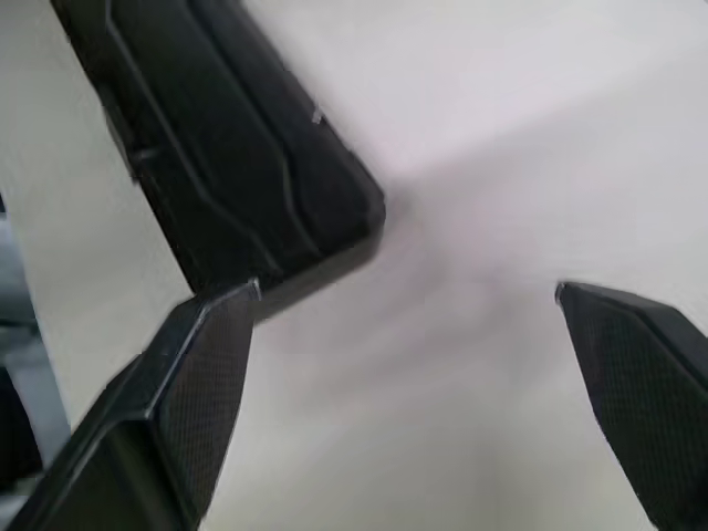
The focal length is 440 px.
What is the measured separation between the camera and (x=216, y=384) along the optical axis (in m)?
0.074

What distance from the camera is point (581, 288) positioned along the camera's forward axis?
0.093 m

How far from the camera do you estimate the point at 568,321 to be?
0.099 meters

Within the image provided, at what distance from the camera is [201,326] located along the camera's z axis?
0.070 meters

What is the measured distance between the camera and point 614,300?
80 millimetres

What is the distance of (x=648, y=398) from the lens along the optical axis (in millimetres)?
69

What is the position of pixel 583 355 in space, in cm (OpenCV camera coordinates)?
(4.9, 2.0, 9.2)

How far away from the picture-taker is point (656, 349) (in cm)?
6.7

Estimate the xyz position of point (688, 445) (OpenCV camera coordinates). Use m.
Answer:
(0.048, 0.026, 0.062)

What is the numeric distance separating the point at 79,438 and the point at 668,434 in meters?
0.083

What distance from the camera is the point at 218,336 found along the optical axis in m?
0.076

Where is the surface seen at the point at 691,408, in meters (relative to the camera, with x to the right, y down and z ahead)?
(0.048, 0.021, 0.061)

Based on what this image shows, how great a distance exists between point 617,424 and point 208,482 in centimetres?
7.2

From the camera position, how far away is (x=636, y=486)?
0.073 meters
